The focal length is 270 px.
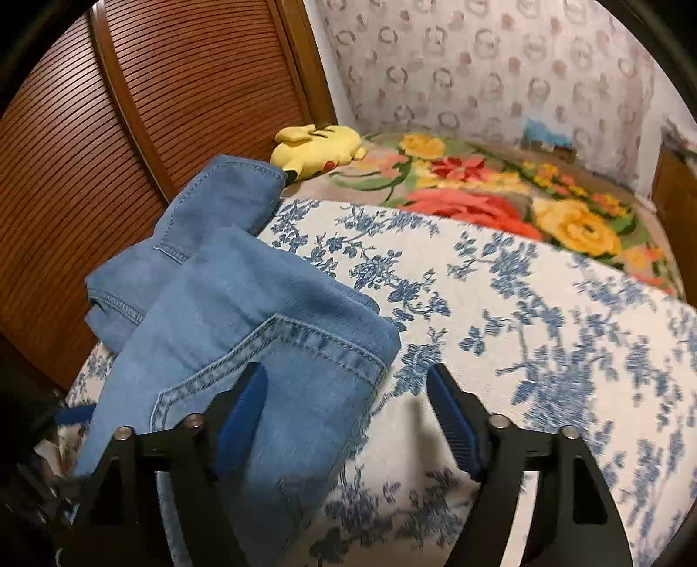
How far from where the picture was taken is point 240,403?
8.3cm

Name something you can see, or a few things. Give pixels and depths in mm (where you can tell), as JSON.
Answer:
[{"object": "yellow plush toy", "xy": [318, 148], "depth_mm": 798}, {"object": "bright flowered blanket", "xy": [479, 183], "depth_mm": 716}, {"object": "slatted wooden door", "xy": [131, 109]}]

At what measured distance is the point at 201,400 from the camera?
0.370 ft

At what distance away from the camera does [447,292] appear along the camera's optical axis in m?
0.154

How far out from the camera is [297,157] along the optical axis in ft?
2.456

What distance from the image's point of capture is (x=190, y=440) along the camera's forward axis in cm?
6.2

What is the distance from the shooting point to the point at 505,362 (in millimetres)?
118

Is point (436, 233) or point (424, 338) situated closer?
point (424, 338)

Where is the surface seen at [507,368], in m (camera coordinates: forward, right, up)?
(0.116, 0.082, -0.035)

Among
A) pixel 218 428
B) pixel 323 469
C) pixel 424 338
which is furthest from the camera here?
pixel 424 338

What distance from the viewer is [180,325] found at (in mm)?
137

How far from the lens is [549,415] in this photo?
0.094 m

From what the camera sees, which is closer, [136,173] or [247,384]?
[247,384]

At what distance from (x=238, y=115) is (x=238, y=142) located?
0.325ft

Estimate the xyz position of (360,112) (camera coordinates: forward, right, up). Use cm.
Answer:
(164.3, 11.2, 136.6)

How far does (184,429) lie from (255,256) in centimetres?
10.8

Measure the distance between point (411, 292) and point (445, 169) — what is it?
839mm

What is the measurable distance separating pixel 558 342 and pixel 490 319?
0.044 meters
